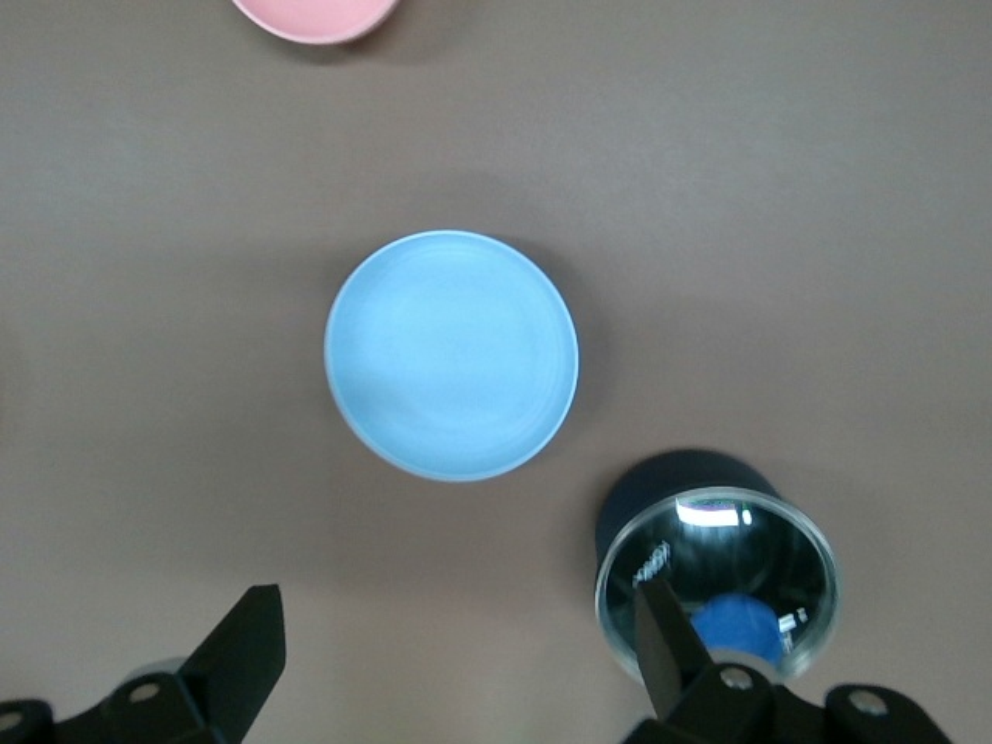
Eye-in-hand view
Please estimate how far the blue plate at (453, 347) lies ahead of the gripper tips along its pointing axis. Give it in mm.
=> About 325 mm, forward only.
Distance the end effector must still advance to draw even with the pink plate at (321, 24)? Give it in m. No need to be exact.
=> I'd say 0.29 m.
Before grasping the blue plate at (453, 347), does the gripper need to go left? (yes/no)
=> Yes
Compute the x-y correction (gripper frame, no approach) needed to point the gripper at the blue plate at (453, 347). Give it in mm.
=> It's 23 mm left and 44 mm up.
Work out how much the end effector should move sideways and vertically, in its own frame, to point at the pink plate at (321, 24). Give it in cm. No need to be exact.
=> The gripper should go 11 cm left and 28 cm up.
